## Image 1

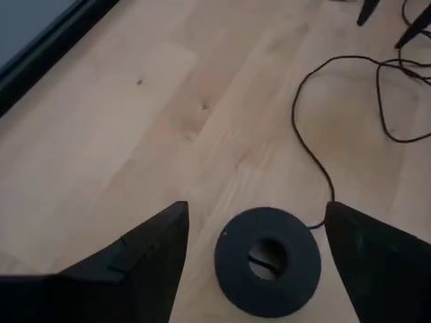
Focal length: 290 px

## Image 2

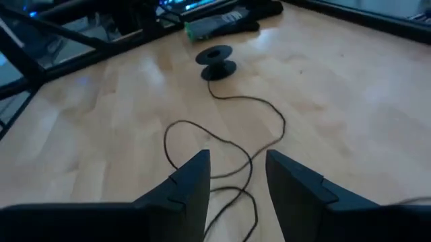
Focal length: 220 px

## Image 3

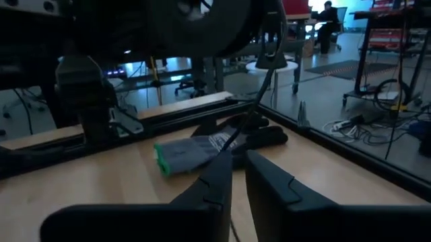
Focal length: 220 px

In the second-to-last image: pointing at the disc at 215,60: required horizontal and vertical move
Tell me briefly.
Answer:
14 millimetres to the left and 23 millimetres up to line up with the disc at 215,60.
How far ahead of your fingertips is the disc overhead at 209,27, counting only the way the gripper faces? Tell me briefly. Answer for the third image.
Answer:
Roughly 44 millimetres ahead of the tips.
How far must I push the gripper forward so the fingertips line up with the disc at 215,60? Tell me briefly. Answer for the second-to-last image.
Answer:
Looks like 283 millimetres.
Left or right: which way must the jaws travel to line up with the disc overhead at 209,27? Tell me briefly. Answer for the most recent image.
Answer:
Left.
